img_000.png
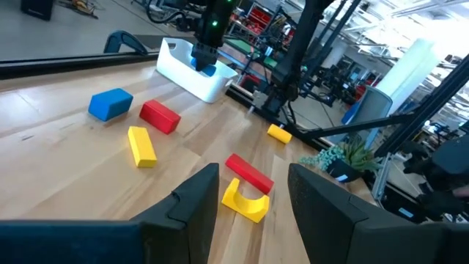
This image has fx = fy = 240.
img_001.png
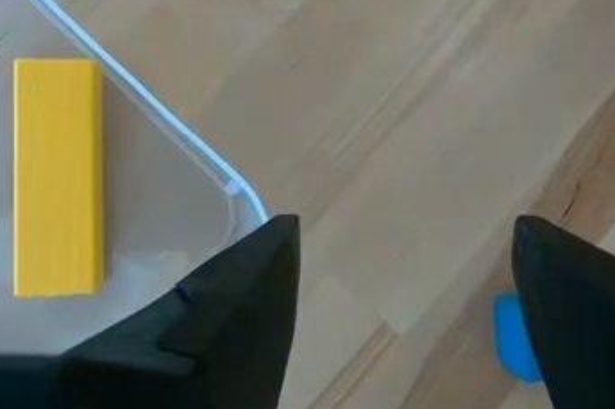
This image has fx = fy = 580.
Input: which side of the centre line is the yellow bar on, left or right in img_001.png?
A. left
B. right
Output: A. left
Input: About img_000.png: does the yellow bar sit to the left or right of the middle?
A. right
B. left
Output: B. left
